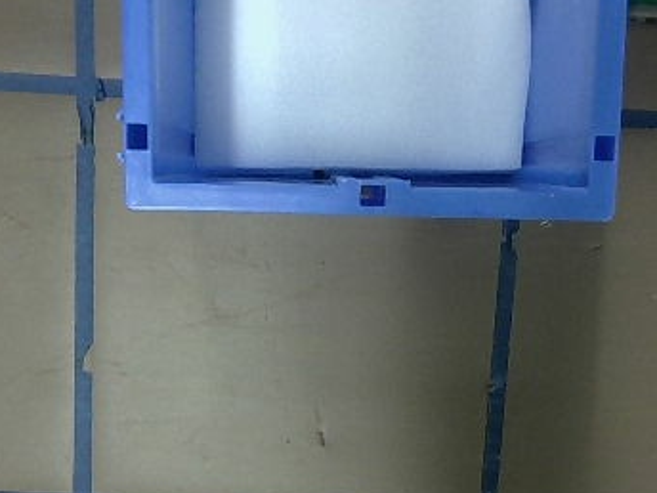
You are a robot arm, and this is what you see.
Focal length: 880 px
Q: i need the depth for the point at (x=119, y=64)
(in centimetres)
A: Depth: 49.3 centimetres.
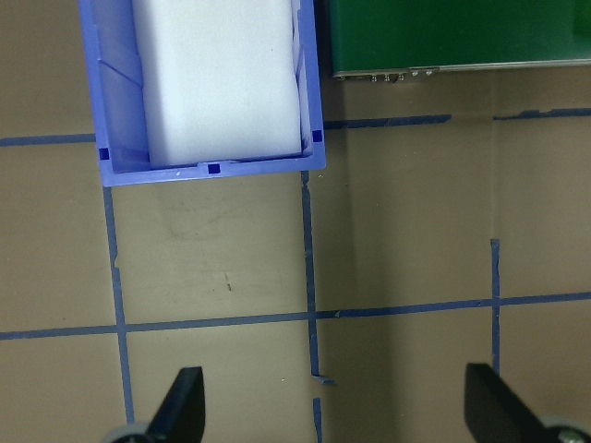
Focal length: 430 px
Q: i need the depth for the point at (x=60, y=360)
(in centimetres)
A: Depth: 53.5 centimetres.
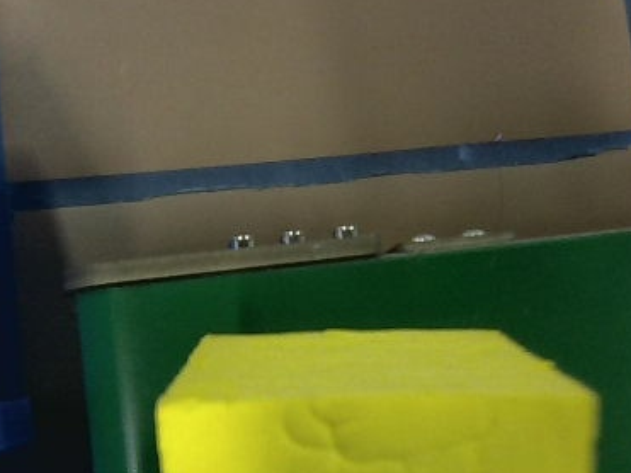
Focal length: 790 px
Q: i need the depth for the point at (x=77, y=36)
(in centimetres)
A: Depth: 27.7 centimetres.
